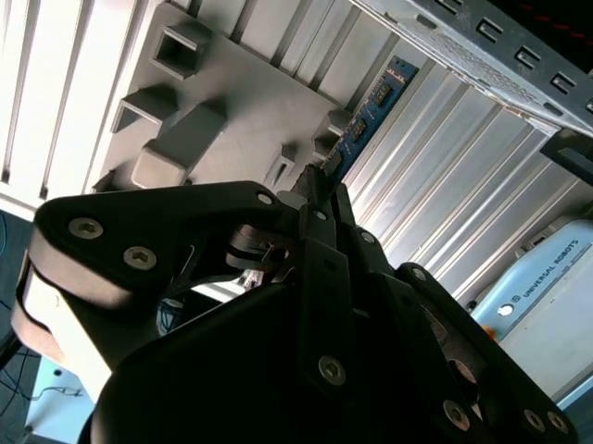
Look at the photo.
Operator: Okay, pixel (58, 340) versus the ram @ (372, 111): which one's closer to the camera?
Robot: pixel (58, 340)
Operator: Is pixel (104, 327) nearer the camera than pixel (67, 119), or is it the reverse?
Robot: pixel (104, 327)
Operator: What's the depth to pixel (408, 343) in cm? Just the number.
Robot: 8.1
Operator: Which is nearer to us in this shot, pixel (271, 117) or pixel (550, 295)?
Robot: pixel (271, 117)
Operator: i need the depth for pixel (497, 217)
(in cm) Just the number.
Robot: 39.5
